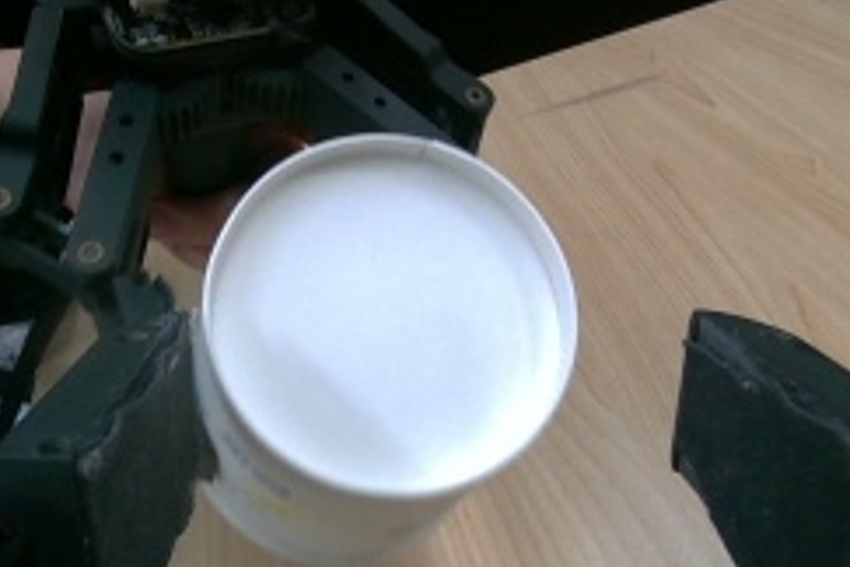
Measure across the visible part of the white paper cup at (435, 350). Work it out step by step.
Real size: about 5.3 cm
Edge pixels: (197, 350), (571, 350)
Apparent size = 571 - 197 = 374 px
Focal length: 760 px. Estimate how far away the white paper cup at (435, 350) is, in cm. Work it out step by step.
Distance from the camera = focal length * real size / apparent size = 760 * 5.3 / 374 = 10.8 cm
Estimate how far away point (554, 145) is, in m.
0.45
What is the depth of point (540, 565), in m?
0.26
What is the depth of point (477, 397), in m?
0.11
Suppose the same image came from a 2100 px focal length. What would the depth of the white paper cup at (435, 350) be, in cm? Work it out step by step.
Distance from the camera = focal length * real size / apparent size = 2100 * 5.3 / 374 = 29.8 cm
